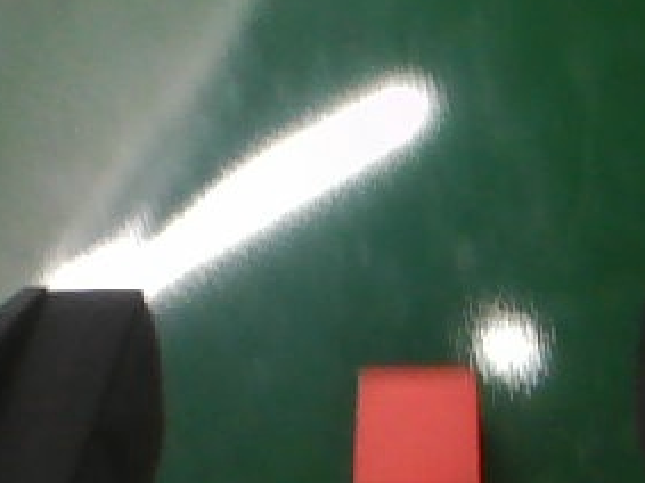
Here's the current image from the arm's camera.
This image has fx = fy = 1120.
Which one's further back, pixel (183, 358) or the red block @ (418, 440)?
pixel (183, 358)
which one closer to camera, pixel (436, 19) or pixel (411, 436)?
pixel (411, 436)
i need the depth for pixel (28, 199)
Give it in millimetres.
about 438 mm
How far from the camera would you say pixel (208, 279) is? Give it in millimetres.
about 411 mm
